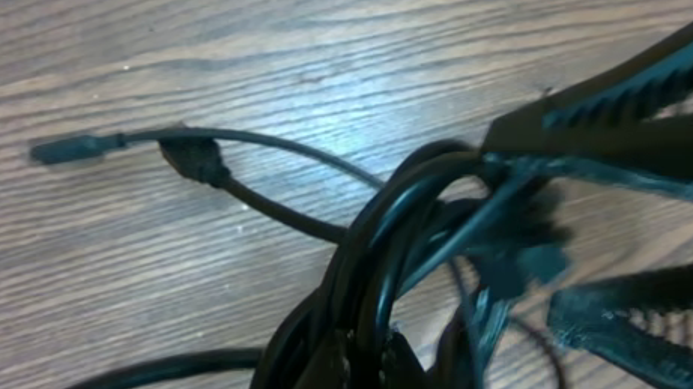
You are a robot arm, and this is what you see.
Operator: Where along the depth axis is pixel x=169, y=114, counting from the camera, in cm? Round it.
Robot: I'd estimate 24 cm.
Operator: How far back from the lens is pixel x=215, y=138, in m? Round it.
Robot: About 0.24 m from the camera.
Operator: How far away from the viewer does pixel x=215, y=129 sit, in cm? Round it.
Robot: Around 24 cm.
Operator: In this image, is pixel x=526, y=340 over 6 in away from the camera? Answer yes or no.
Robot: Yes.
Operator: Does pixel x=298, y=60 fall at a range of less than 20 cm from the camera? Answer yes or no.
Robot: No.
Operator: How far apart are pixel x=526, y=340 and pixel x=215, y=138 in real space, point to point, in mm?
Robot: The distance is about 184 mm.
